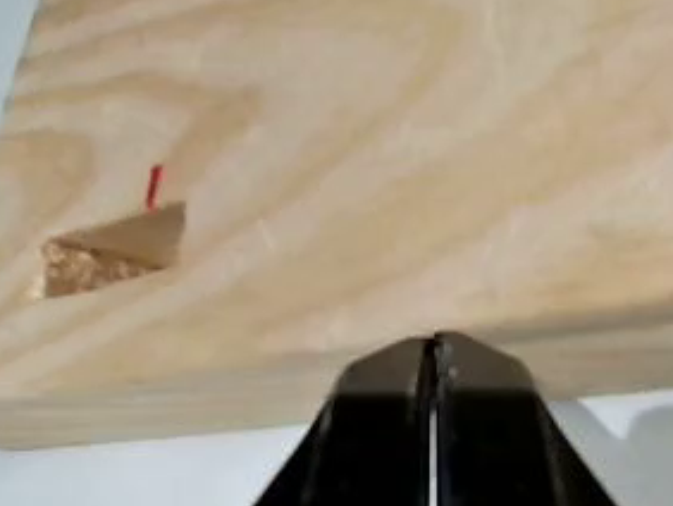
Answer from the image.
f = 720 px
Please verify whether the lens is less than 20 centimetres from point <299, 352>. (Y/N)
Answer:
Y
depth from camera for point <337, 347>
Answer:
10.4 centimetres
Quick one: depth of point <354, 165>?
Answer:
11.7 centimetres
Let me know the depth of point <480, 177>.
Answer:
10.3 centimetres
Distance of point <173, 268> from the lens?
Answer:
13.2 centimetres
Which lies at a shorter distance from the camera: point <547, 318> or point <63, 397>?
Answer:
point <547, 318>
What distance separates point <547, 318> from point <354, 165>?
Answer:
4.3 centimetres
